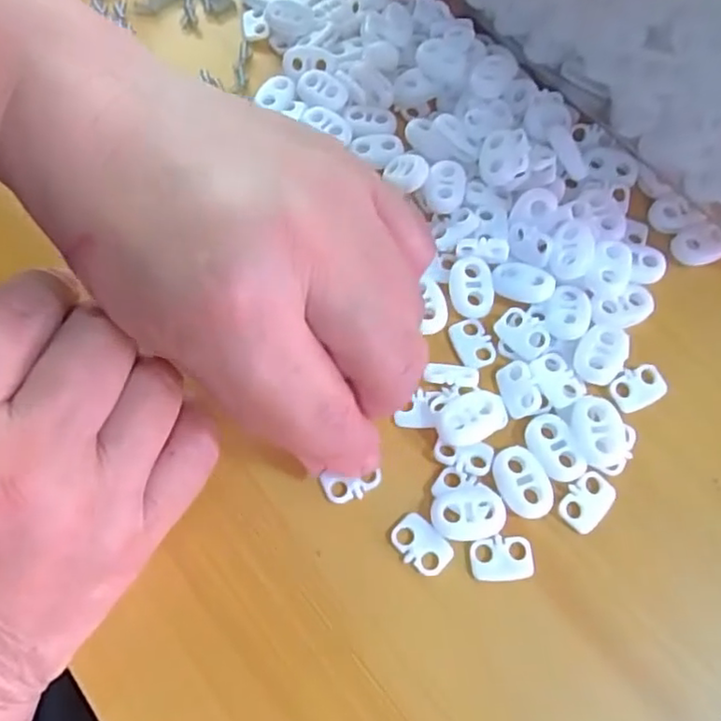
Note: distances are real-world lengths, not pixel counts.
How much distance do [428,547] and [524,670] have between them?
4.2cm

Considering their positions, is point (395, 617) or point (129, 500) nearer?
point (129, 500)

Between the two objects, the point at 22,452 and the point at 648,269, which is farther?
the point at 648,269

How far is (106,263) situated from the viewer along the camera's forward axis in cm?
14.9

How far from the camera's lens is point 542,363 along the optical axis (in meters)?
0.208

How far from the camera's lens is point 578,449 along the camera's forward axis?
19.6cm

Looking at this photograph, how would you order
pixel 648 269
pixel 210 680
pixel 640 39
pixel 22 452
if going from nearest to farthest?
pixel 22 452
pixel 210 680
pixel 640 39
pixel 648 269

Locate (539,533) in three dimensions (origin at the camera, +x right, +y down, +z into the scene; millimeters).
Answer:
(54, 53, 191)

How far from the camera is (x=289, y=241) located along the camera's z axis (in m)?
0.140

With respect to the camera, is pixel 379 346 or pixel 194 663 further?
pixel 194 663

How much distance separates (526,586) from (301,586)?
6.7 centimetres

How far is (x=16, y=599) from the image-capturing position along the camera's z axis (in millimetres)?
153

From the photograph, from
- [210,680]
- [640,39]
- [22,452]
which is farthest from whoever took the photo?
[640,39]

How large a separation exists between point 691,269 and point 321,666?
0.185m

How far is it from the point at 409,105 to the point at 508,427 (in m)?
0.139

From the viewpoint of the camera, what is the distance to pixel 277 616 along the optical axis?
0.184 m

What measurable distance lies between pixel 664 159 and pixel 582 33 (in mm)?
54

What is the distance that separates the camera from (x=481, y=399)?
202 mm

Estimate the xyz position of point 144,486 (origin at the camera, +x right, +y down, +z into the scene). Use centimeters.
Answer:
(-5.7, 3.3, 16.6)

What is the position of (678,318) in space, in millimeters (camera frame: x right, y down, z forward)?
(114, -15, 225)

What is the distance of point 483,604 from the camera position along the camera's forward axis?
0.607 feet

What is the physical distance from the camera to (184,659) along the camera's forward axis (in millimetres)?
181

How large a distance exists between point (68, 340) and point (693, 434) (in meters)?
0.194
